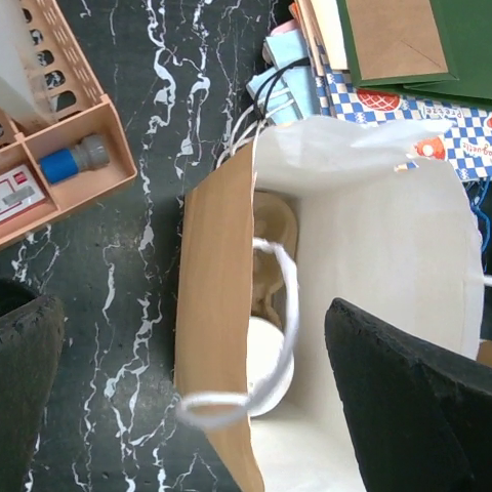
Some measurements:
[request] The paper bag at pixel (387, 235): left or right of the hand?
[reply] right
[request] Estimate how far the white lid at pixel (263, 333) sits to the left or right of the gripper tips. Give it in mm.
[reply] 58 millimetres right
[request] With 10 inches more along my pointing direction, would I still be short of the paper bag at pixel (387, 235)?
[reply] no
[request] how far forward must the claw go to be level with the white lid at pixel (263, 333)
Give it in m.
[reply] 0.112 metres
